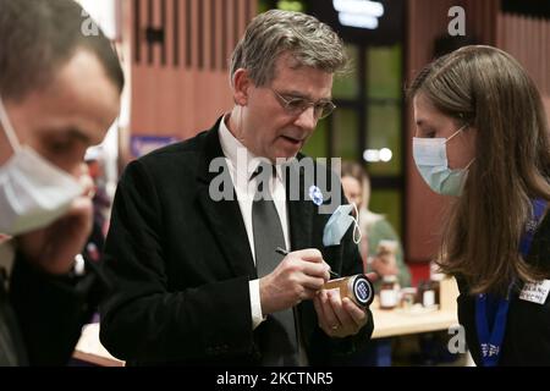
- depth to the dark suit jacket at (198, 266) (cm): 181
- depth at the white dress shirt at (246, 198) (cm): 190
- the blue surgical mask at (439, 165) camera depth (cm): 193
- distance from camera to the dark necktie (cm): 187
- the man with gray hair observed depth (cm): 184
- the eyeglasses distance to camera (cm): 186
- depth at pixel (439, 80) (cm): 188
